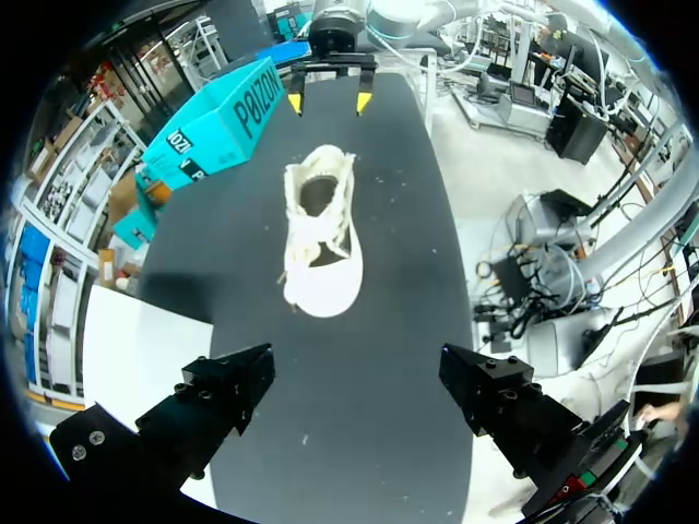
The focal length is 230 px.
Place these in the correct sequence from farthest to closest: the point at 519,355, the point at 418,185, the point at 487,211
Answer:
the point at 487,211, the point at 519,355, the point at 418,185

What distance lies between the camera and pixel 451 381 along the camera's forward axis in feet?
0.30

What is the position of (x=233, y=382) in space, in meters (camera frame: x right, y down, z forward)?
(-0.042, 0.039, 0.064)

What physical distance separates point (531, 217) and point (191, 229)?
114.3cm

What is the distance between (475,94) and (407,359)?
2.45 metres

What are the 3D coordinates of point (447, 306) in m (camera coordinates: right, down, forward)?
(0.113, 0.047, 0.269)

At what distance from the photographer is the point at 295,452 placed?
8.66 inches

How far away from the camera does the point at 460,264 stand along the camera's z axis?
0.29m

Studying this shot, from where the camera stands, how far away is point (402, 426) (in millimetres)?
221

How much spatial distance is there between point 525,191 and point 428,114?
82.8 cm

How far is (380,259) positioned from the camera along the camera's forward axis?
30.5cm

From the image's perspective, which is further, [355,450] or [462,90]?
[462,90]

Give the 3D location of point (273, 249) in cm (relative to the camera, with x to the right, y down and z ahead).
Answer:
(-12.7, -2.9, 33.8)

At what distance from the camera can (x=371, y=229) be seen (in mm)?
324

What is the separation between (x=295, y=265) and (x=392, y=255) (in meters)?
0.13

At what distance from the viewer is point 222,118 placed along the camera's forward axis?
32.5cm

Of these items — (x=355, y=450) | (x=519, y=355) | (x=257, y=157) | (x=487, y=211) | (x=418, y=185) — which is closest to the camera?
(x=355, y=450)

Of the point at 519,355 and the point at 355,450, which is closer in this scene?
the point at 355,450

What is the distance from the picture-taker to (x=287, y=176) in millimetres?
257

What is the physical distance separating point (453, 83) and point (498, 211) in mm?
1737

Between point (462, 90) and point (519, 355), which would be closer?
point (519, 355)

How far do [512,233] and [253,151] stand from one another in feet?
3.60

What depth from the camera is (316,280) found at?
24.9 cm
